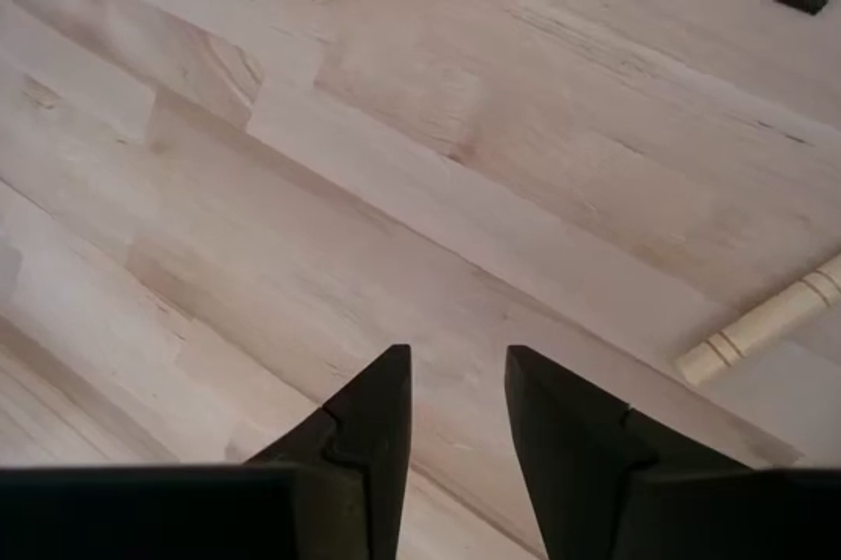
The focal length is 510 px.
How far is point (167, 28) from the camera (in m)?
0.35
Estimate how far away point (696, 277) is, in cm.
25.9
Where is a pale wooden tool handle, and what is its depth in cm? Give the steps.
Pixel: (832, 282)
Edge pixels: (766, 302), (786, 334)
Size in the image = √((786 − 766)² + (334 − 302)²) = 38 px
True size ≈ 1.7 cm
Distance = focal length × true size / size in the image = 510 × 1.7 / 38 = 22.8 cm
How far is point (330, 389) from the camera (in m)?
0.34
